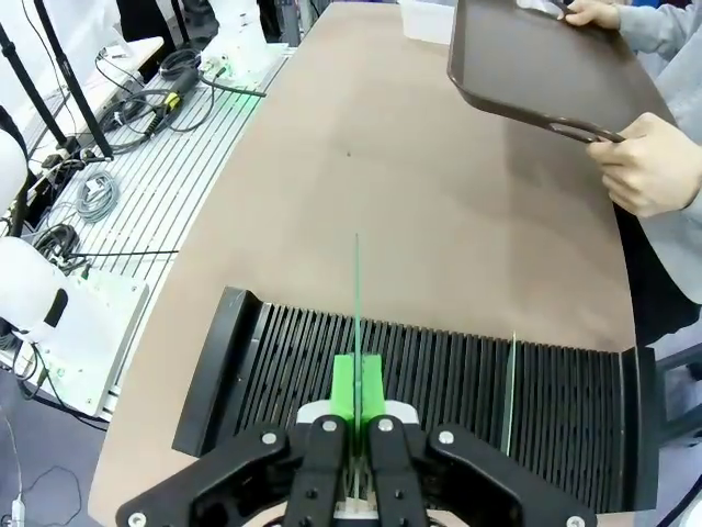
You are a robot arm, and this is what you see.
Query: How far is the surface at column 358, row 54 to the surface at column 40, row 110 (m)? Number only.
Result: 0.806
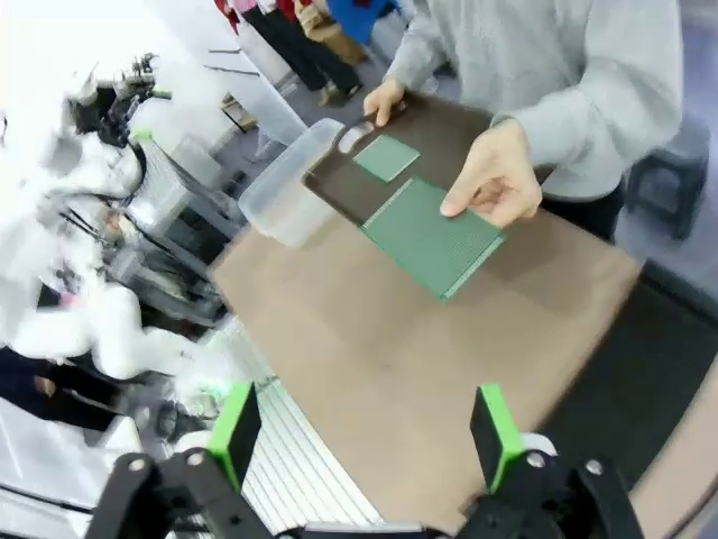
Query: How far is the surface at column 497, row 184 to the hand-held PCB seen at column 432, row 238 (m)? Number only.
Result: 0.091
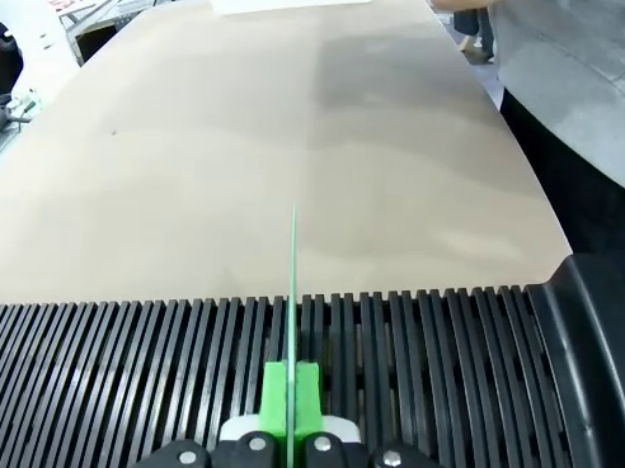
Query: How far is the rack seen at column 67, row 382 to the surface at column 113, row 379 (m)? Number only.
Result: 0.032
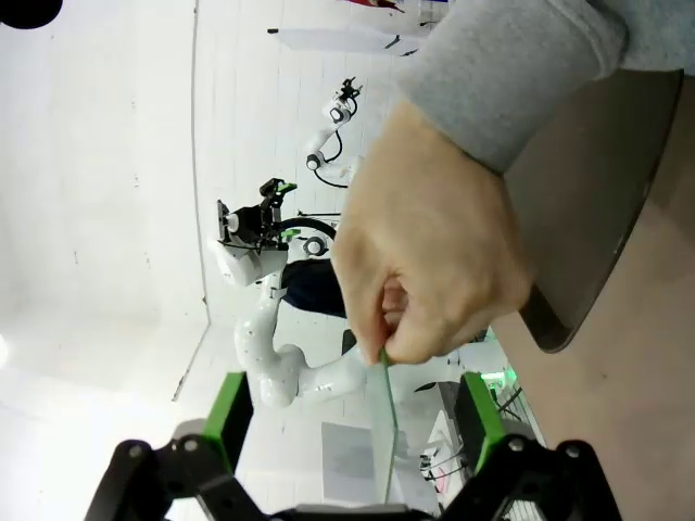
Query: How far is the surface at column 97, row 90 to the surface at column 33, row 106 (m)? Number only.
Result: 0.834
